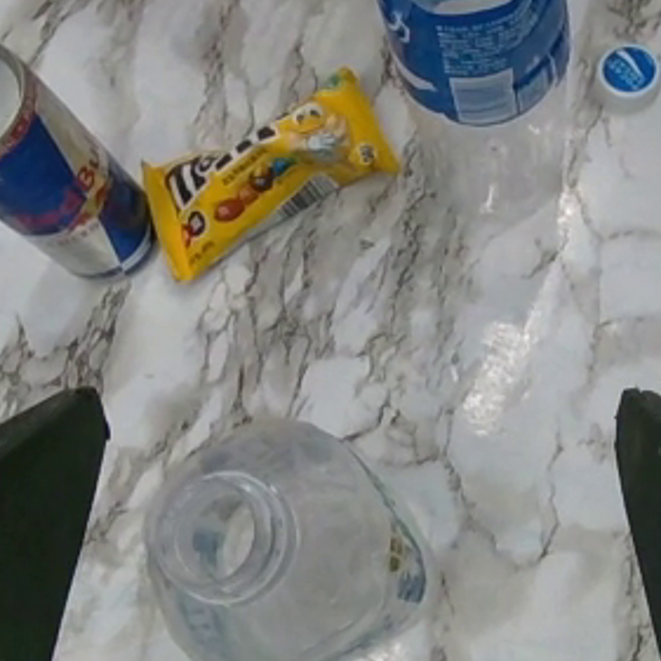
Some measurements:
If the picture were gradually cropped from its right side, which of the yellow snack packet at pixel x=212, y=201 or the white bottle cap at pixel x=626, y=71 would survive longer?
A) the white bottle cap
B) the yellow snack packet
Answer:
B)
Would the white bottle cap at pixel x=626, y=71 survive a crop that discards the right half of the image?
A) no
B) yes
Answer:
A)
